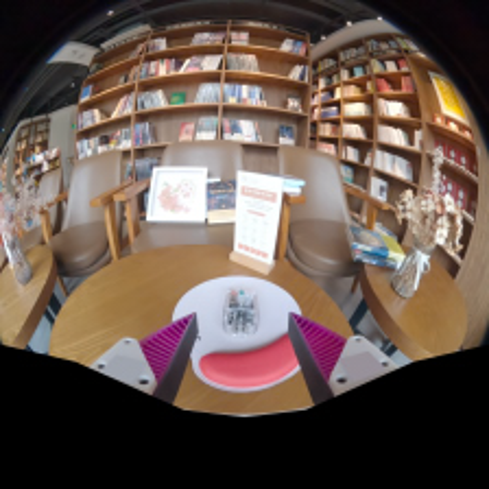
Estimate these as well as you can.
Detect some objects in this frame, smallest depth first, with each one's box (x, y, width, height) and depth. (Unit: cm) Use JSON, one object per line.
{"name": "red curved object", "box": [199, 334, 100, 55], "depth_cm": 23.1}
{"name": "white plate", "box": [172, 275, 129, 118], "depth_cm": 35.5}
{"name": "white menu sign", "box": [234, 170, 50, 94], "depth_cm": 39.0}
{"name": "book", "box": [347, 225, 59, 37], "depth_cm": 53.5}
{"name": "brown leather chair", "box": [277, 146, 112, 138], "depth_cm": 78.9}
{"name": "white picture frame", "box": [146, 166, 61, 57], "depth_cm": 89.6}
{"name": "book", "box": [207, 179, 29, 46], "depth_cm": 92.4}
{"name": "brown leather chair", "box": [114, 140, 128, 113], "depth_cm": 95.4}
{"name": "book", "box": [170, 92, 16, 13], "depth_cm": 144.3}
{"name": "book", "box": [179, 122, 15, 20], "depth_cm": 168.5}
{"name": "book", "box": [279, 124, 16, 22], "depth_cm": 176.0}
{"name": "book", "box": [371, 177, 18, 24], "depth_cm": 188.1}
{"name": "book", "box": [341, 164, 13, 19], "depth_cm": 260.6}

